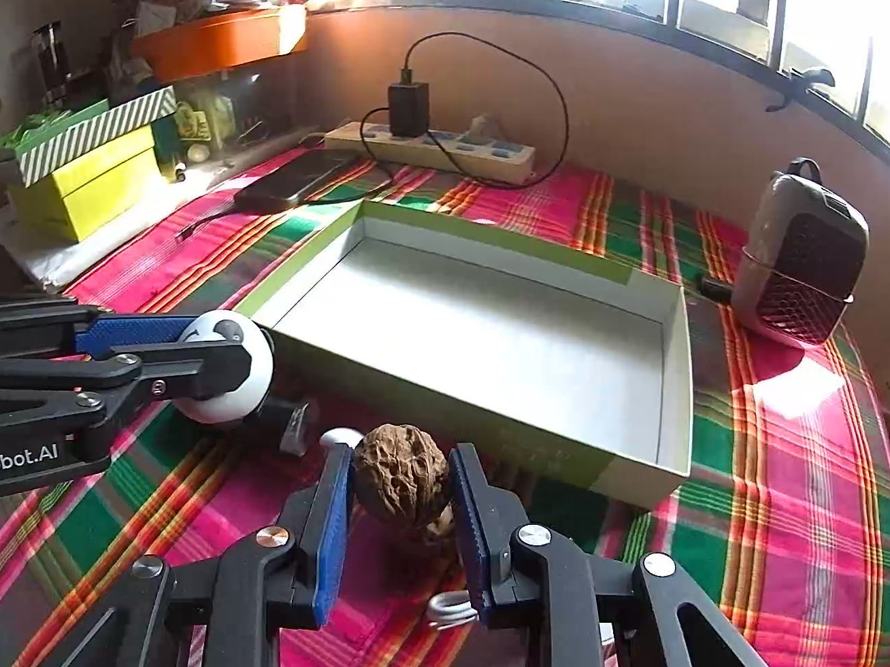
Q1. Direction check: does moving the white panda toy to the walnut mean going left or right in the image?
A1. right

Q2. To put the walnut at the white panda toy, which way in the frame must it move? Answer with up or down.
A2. up

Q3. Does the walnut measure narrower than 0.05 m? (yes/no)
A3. Yes.

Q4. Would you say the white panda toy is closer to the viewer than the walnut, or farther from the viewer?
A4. farther

